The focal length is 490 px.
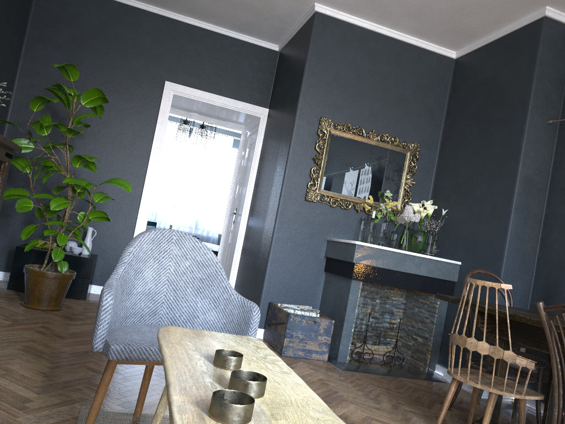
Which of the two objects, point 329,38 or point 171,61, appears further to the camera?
point 171,61

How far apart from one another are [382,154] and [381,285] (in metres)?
1.22

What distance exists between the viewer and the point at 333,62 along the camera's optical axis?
14.6 ft

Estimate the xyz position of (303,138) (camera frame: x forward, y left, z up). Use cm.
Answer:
(437, -19, 73)

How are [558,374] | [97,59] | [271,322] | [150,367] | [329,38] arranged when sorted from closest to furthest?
1. [558,374]
2. [150,367]
3. [271,322]
4. [329,38]
5. [97,59]

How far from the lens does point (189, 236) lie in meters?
2.18

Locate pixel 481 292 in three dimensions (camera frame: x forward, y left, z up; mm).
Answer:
(3842, -1566, -573)

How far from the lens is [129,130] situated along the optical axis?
5.02 metres

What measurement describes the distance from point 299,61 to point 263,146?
106cm

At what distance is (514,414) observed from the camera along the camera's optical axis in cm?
318

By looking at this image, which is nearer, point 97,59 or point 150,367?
point 150,367

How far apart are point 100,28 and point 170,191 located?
15.9 feet

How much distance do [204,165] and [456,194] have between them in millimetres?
6298

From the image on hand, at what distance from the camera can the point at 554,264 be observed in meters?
3.61

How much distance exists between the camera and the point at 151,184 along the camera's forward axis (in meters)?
5.05

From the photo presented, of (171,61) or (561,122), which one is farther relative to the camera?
(171,61)

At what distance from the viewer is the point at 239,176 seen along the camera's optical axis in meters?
6.27

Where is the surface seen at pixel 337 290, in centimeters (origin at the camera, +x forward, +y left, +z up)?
(414, -46, -60)

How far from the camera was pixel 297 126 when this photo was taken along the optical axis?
436 cm

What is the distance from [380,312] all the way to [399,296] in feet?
0.78

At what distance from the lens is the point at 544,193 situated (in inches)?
149

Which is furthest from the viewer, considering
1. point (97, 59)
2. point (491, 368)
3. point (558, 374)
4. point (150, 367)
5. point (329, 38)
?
point (97, 59)

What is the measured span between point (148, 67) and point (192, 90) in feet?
1.61
